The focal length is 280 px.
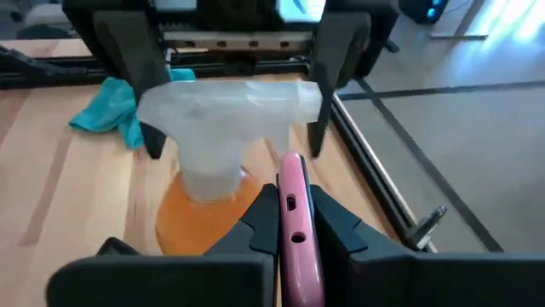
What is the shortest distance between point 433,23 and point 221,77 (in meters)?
3.243

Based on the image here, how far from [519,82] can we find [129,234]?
302.1 centimetres

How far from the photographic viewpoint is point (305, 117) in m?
0.126

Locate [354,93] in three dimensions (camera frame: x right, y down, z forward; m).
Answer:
(0.589, -0.417, 1.937)

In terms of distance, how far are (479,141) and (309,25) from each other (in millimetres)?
2005

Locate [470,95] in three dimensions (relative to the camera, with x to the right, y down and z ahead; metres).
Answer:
(1.509, -0.435, 2.065)

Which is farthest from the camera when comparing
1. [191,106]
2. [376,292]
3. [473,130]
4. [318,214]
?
[473,130]

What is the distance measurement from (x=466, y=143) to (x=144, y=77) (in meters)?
2.001

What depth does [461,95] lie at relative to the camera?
204.4 centimetres

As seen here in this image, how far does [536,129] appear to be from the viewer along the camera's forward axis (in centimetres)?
184.7

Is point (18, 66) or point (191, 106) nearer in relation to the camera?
point (191, 106)

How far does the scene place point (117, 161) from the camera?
1.313ft

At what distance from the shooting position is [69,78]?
0.494 metres

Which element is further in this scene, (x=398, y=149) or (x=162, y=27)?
(x=398, y=149)

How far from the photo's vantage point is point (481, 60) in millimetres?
2455

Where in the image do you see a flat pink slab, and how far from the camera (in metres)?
[292,226], 0.076 metres

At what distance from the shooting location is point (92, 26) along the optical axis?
0.155 m

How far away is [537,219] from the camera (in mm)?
1356
